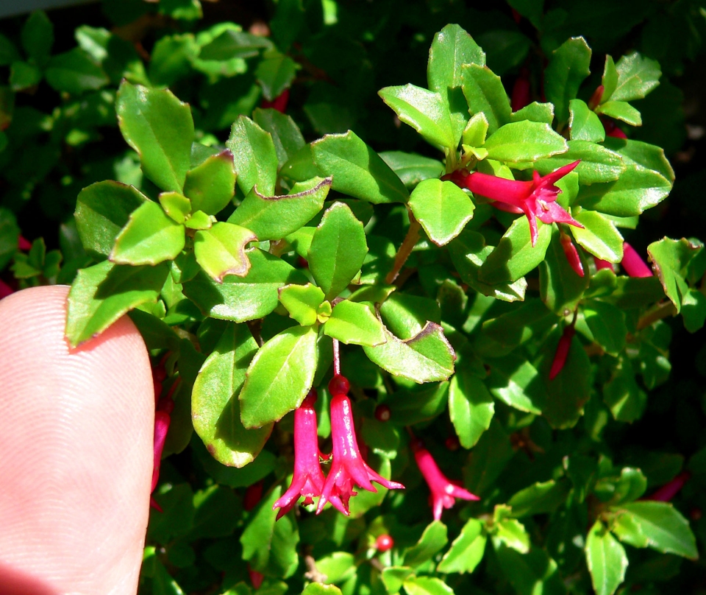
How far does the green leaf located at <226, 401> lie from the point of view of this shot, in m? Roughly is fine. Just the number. 0.11
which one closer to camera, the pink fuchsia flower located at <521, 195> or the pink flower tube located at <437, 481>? pink fuchsia flower
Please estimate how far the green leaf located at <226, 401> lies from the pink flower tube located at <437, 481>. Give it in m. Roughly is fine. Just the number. 0.04
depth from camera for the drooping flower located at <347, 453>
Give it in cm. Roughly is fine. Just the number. 10
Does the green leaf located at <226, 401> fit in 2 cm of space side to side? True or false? True.
